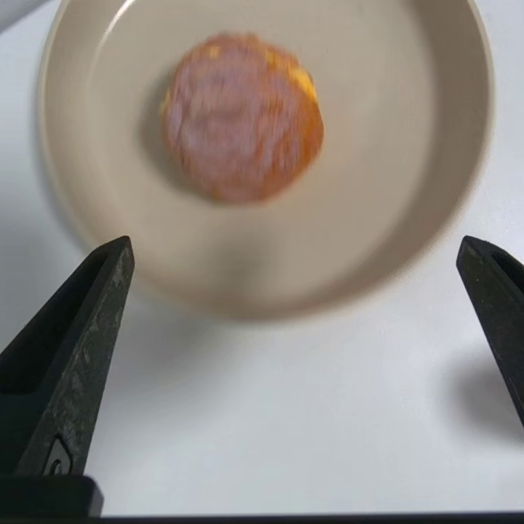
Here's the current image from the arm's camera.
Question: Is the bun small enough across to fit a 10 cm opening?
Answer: yes

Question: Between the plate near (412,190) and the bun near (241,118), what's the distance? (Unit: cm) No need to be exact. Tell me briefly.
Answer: Around 10 cm, point to point.

